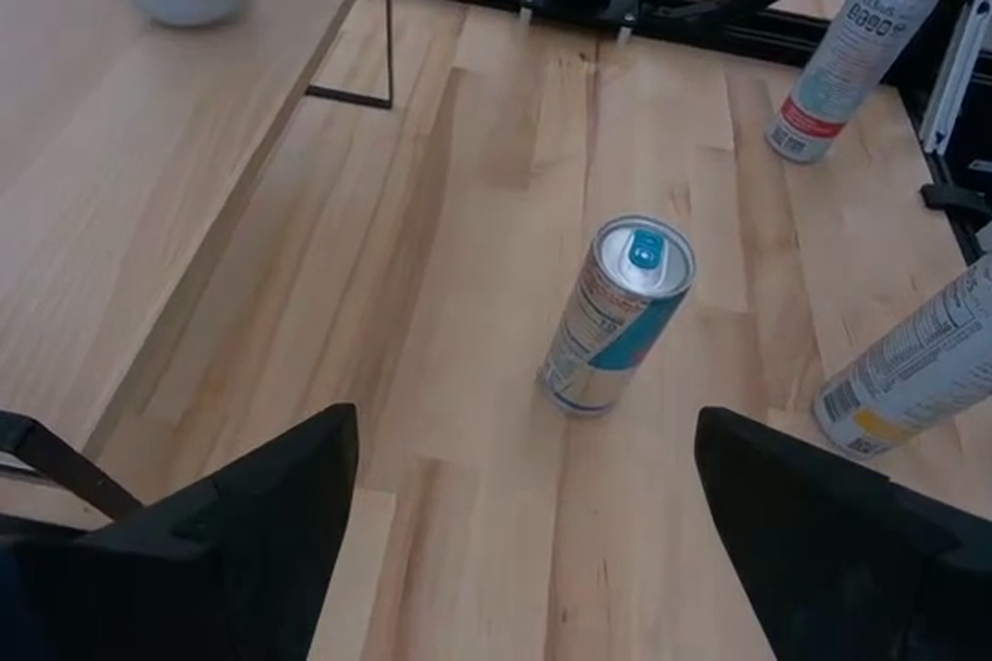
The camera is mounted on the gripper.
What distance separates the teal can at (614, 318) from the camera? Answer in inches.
11.6 in.
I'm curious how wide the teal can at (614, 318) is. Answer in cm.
5.0 cm.
